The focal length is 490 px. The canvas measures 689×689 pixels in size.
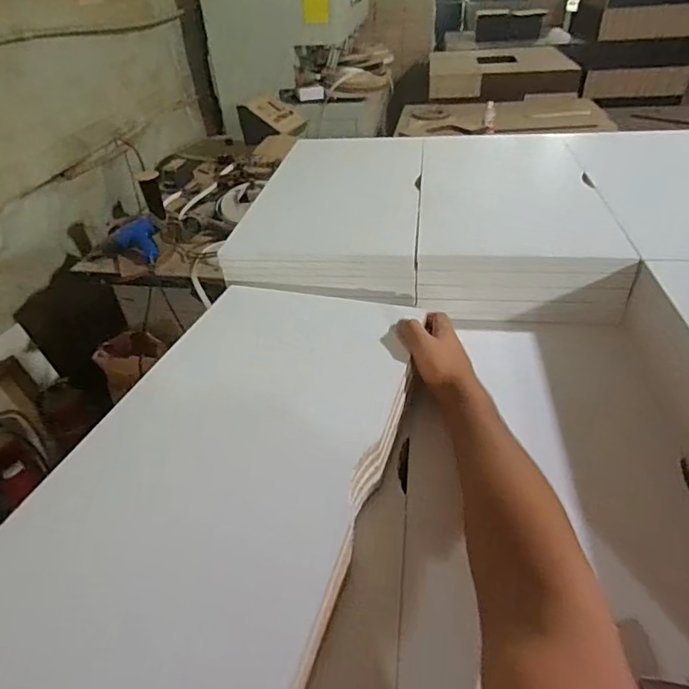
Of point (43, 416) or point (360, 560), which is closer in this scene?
point (360, 560)

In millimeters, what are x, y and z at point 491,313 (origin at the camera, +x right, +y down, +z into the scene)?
(219, -46, 737)

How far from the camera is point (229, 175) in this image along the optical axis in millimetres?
2083

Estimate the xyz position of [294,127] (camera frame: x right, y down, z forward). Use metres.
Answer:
(-0.242, -1.046, 2.382)

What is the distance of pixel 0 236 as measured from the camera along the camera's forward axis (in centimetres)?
173.4

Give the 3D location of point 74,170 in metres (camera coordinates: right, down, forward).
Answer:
(-1.135, -0.732, 2.073)

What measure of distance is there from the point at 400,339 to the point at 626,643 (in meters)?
0.358

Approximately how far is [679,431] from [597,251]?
0.329m

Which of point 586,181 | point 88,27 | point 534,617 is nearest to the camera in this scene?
point 534,617

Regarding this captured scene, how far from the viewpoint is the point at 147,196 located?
1.801 m

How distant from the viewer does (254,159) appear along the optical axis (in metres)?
2.088

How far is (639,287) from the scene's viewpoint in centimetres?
67.4

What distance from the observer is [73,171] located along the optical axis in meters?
2.069

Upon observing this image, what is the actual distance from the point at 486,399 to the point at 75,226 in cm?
210.8

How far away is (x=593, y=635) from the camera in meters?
0.291

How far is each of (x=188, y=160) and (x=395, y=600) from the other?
88.63 inches

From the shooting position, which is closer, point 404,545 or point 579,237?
point 404,545

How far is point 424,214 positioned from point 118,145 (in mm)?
2022

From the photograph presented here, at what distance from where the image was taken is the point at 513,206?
92.0 cm

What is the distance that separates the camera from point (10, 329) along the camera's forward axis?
1818 millimetres

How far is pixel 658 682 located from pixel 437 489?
228mm

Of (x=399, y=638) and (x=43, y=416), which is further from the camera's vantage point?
(x=43, y=416)

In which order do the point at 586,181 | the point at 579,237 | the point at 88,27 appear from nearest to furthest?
the point at 579,237 → the point at 586,181 → the point at 88,27
